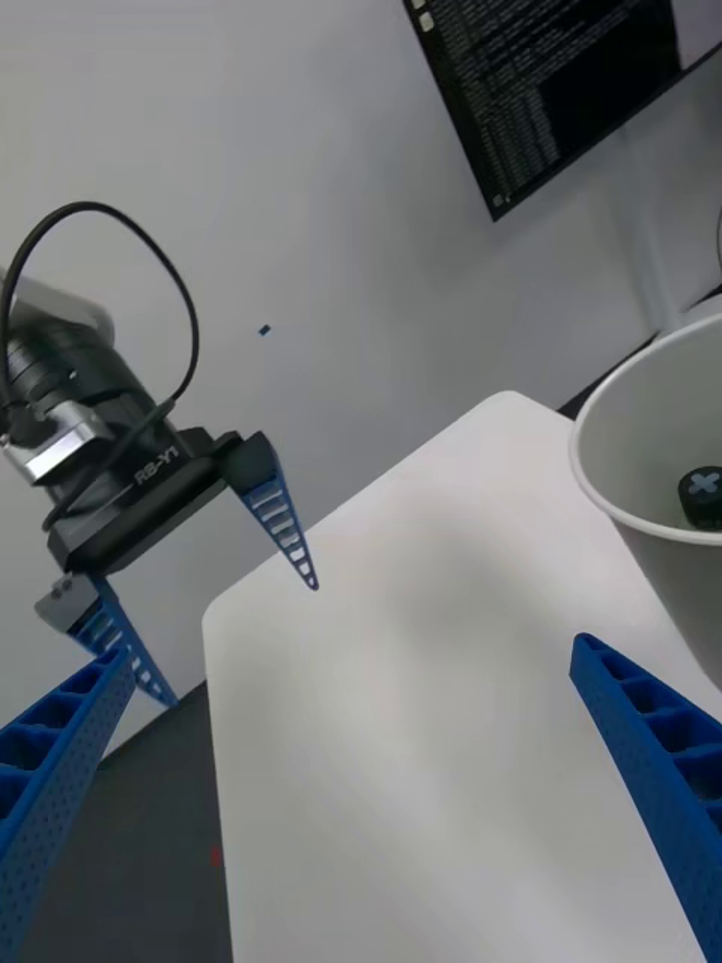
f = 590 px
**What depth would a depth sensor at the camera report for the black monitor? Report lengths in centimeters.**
126 centimeters

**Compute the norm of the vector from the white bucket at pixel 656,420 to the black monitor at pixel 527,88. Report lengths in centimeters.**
116 centimeters

